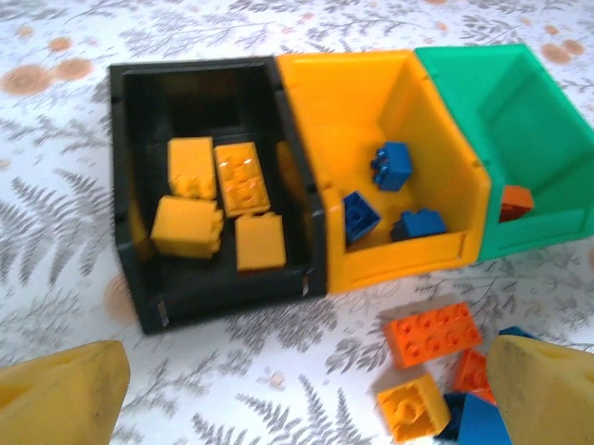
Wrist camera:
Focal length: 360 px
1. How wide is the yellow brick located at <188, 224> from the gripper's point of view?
2 in
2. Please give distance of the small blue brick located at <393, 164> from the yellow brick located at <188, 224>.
7 in
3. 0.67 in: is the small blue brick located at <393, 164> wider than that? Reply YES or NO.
YES
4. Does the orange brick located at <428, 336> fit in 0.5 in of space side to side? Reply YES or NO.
NO
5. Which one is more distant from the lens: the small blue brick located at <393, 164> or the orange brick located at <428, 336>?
the small blue brick
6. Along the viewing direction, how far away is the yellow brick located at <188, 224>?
10 in
